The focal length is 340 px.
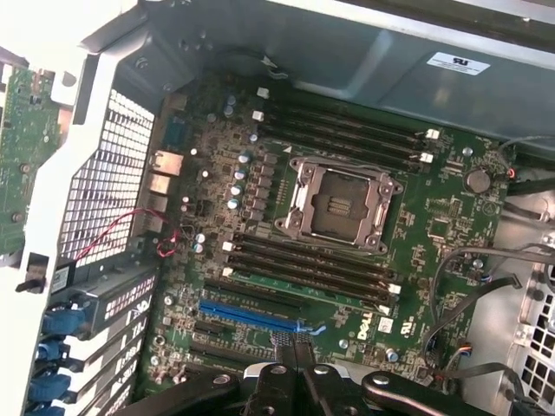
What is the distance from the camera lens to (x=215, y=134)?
310mm

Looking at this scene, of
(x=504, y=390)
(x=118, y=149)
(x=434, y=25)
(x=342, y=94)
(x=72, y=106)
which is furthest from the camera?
(x=504, y=390)

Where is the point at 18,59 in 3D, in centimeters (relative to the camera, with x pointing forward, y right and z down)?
(25.7, -19.7, -11.6)

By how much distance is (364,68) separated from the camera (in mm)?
234

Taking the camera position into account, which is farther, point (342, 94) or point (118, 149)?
point (342, 94)

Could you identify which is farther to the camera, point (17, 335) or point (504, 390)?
point (504, 390)

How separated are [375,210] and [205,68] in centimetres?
19.6

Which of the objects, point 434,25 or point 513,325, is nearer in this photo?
point 434,25

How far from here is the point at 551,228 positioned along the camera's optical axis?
1.045ft

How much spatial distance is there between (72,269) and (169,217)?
5.11 inches

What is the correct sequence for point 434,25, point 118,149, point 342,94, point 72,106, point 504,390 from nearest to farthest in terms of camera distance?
point 434,25
point 72,106
point 118,149
point 342,94
point 504,390

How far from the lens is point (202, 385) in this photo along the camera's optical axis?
85 millimetres

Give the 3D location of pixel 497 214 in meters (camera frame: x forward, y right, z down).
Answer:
(0.307, 0.200, 0.002)

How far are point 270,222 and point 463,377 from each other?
0.222 m

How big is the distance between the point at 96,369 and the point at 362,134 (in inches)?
10.88

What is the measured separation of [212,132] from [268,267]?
133 millimetres

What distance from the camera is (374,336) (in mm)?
314

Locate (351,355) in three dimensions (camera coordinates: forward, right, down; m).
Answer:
(0.315, 0.069, 0.133)

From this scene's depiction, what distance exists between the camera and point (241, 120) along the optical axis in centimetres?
30.9

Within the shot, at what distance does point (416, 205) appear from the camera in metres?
0.308

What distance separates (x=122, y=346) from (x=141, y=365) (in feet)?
0.213

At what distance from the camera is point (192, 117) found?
31.0 cm

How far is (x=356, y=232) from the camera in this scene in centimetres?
30.8
